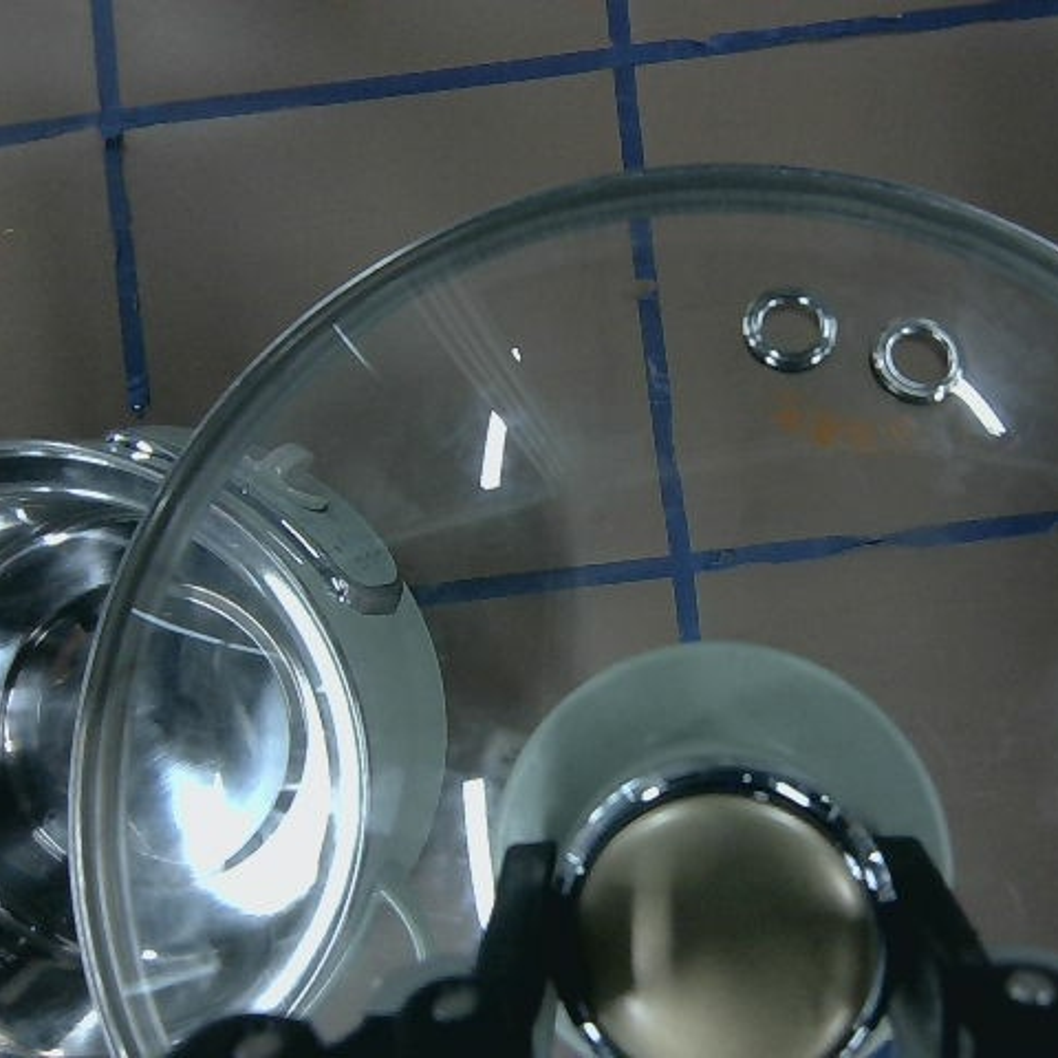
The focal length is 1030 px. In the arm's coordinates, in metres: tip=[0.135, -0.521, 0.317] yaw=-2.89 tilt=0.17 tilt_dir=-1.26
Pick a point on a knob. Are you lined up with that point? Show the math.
Knob: pixel (724, 926)
Where the gripper would land: (710, 898)
Offset right in the image ≈ 0.000 m
Offset up in the image ≈ 0.004 m
Image right, in the arm's axes = (cos(yaw), sin(yaw)) = (cos(-2.89), sin(-2.89)) = (-0.969, -0.249)
Image up, in the arm's axes = (-sin(yaw), cos(yaw)) = (0.249, -0.969)
Move = offset right * image right + offset up * image up = 0.000 * (-0.969, -0.249) + 0.004 * (0.249, -0.969) = (0.001, -0.004) m
New position = tip + move = (0.135, -0.521) + (0.001, -0.004) = (0.136, -0.525) m
Distance to move = sqrt(0.001^2 + (-0.004)^2) = 0.004 m
Lined up (within 0.02 m)? 0.004 < 0.02, so yes
